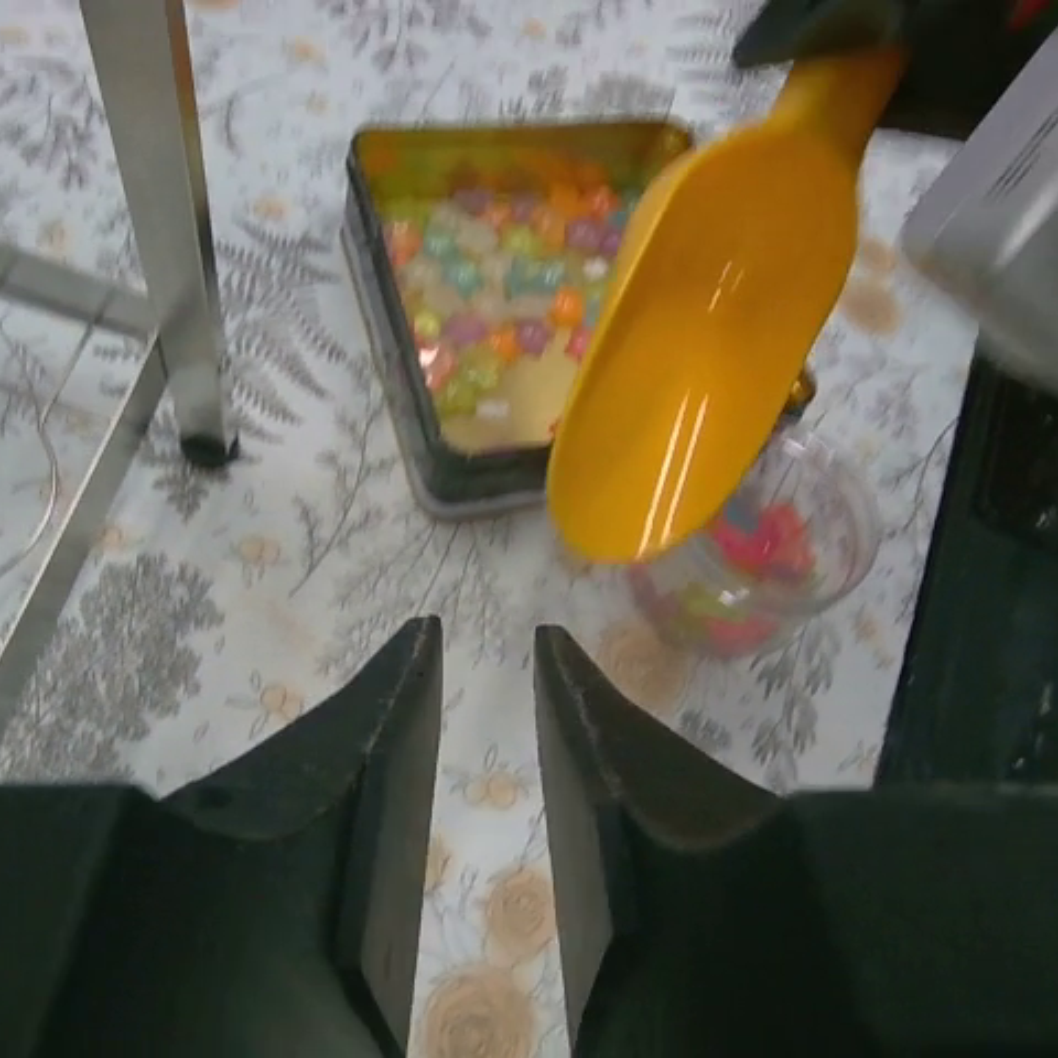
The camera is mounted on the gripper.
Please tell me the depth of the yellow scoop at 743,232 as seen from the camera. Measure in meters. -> 0.228 m
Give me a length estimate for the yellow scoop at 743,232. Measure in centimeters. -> 13.6 cm
